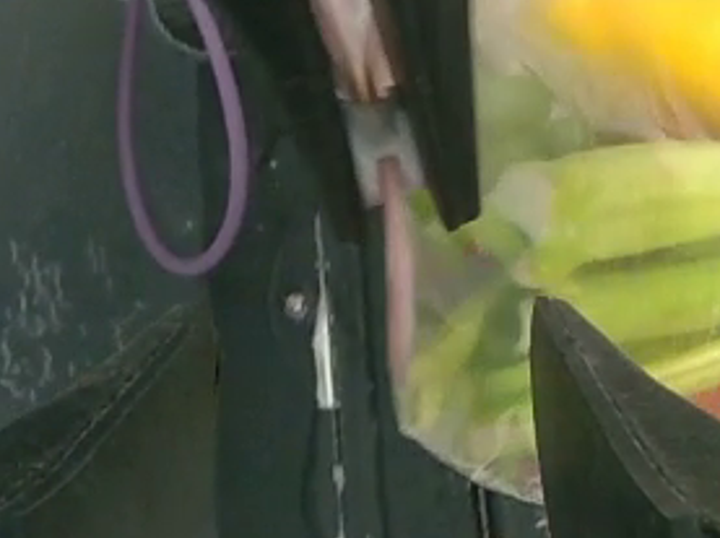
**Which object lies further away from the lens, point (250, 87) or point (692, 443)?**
I think point (250, 87).

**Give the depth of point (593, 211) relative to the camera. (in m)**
Maybe 0.183 meters.

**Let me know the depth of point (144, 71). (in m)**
It's roughly 0.539 meters from the lens.

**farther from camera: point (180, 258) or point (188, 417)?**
That would be point (180, 258).

